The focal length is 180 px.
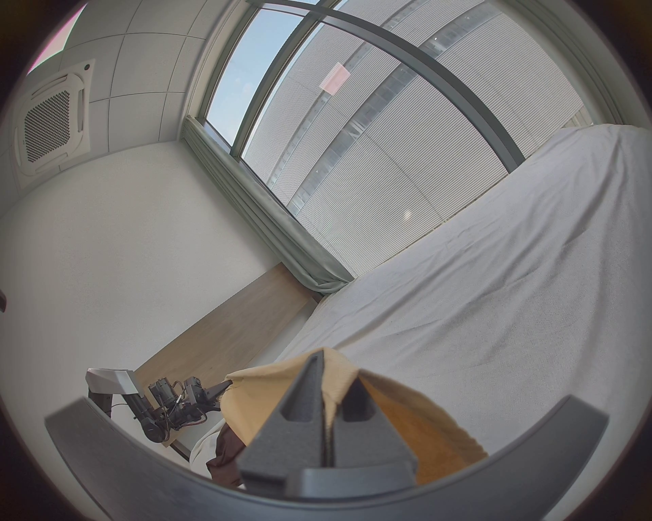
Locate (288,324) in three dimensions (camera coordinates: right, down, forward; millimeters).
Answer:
(-276, 472, 1236)

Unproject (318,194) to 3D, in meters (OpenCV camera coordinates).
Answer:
(-0.051, -0.485, 1.254)

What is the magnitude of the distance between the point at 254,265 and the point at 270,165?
845 millimetres

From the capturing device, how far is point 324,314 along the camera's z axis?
1.076m

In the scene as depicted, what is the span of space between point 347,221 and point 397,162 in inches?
20.18

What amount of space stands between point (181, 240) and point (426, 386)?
5.083 ft

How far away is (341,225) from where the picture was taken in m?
1.271

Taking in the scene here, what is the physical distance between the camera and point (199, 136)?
1.314 meters

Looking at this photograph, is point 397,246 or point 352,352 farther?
point 397,246

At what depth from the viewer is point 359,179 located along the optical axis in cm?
107.6

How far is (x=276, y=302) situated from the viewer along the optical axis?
1.239 metres

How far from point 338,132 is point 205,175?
143.4 centimetres

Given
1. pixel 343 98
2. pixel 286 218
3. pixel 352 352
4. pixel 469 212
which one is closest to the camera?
pixel 352 352

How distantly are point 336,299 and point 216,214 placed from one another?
1254 millimetres

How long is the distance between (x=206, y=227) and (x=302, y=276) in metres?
0.894

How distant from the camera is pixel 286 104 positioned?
41.08 inches

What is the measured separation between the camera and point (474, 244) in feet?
1.481

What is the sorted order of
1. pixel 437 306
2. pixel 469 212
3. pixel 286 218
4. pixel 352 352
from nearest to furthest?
pixel 437 306 → pixel 352 352 → pixel 469 212 → pixel 286 218

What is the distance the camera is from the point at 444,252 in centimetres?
57.7

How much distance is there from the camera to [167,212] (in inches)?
43.39

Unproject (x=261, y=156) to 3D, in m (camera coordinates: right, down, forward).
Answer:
(-0.555, -0.904, 1.339)

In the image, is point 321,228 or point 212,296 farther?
point 321,228

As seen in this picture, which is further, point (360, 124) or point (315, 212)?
point (315, 212)
